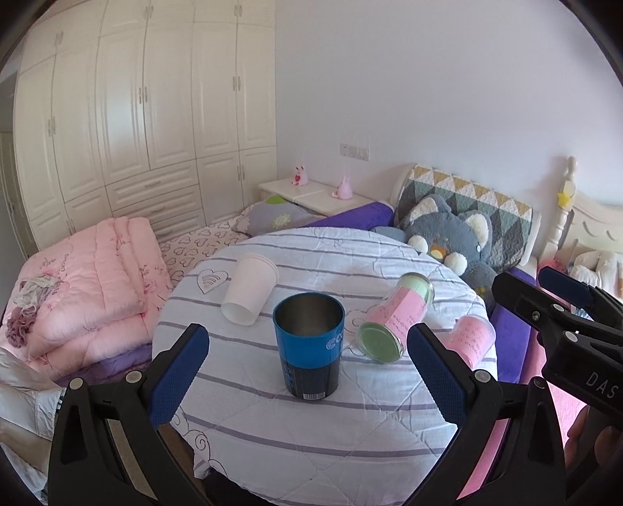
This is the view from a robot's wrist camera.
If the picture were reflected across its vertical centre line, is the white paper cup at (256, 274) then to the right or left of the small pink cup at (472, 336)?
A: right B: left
A: right
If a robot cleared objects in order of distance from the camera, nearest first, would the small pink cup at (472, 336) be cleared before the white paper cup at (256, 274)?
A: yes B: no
A: yes
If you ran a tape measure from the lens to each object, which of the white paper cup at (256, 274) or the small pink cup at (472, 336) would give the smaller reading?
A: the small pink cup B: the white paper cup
A: the small pink cup
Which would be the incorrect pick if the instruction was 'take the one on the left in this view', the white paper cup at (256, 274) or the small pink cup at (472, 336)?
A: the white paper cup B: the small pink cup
B: the small pink cup
